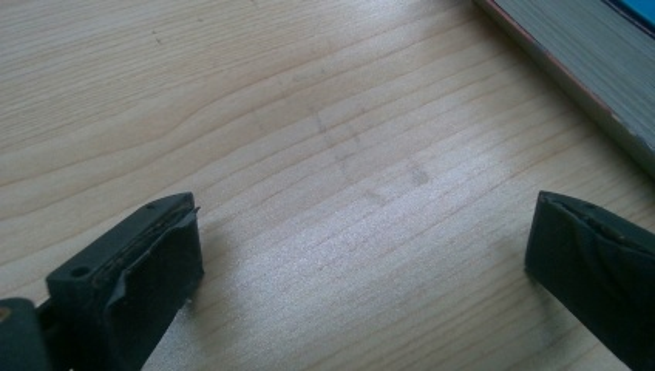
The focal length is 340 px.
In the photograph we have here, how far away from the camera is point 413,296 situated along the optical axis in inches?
3.70

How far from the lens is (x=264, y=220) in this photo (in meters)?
0.104

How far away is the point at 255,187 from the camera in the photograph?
0.108 metres

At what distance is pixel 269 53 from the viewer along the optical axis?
0.131 m

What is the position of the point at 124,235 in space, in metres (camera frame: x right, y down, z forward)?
(-0.040, 0.010, 0.065)

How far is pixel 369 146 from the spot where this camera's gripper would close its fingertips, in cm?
2.1

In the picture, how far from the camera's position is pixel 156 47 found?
0.436 feet

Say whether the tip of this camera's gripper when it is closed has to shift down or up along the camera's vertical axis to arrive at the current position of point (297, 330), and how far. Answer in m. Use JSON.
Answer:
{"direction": "down", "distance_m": 0.032}

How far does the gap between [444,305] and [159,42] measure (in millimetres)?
141

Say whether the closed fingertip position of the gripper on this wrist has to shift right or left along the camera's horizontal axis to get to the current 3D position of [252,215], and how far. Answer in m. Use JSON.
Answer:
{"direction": "left", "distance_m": 0.033}

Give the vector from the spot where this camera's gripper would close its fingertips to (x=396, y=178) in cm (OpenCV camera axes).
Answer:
(1.2, -1.0, -0.5)

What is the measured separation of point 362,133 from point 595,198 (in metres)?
0.077

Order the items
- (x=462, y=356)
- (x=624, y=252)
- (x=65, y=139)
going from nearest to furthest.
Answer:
1. (x=624, y=252)
2. (x=462, y=356)
3. (x=65, y=139)

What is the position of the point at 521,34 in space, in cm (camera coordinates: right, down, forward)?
(6.7, -5.2, 11.5)

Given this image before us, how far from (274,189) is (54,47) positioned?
0.111m

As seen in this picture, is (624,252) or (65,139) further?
(65,139)

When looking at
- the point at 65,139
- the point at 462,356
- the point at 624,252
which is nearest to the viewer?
the point at 624,252

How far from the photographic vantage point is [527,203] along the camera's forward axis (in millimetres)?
105

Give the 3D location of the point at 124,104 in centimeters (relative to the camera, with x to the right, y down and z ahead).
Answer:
(-7.5, -3.0, 12.2)

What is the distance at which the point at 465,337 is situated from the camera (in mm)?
89

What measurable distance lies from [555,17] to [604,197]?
58 mm

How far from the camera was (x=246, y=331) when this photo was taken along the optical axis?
0.091 meters

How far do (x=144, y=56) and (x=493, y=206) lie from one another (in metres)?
0.139

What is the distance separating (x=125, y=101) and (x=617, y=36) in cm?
15.5

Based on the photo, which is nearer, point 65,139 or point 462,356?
point 462,356

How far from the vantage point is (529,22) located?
10.8 cm
